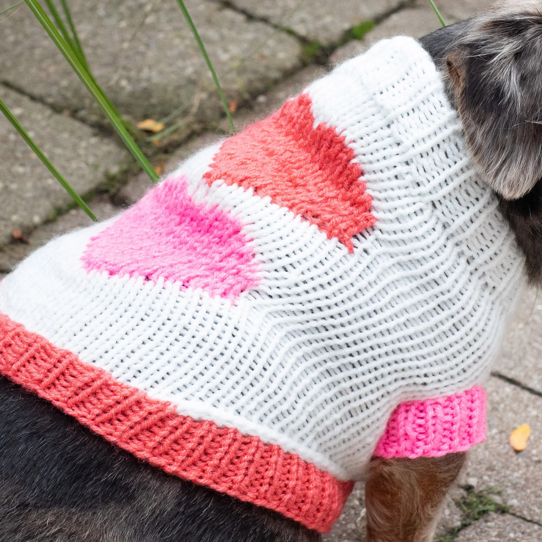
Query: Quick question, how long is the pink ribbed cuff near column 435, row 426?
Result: 6.3 centimeters.
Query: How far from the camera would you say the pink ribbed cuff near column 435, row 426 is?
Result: 55.3 centimeters.
